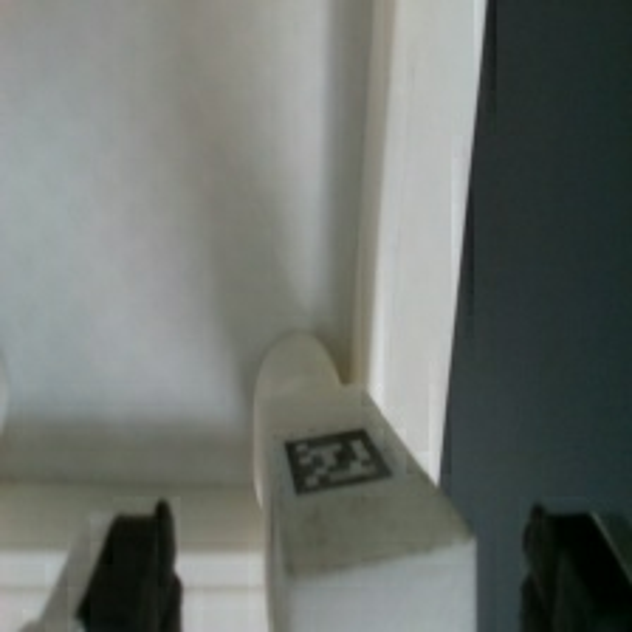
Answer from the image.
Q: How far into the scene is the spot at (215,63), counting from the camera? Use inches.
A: 5.7
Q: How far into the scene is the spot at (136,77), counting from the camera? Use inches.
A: 5.6
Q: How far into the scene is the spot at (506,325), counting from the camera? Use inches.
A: 7.0
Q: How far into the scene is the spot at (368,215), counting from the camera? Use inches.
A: 5.8
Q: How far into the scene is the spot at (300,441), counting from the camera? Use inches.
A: 4.1
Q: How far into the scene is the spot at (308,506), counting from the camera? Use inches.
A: 3.2
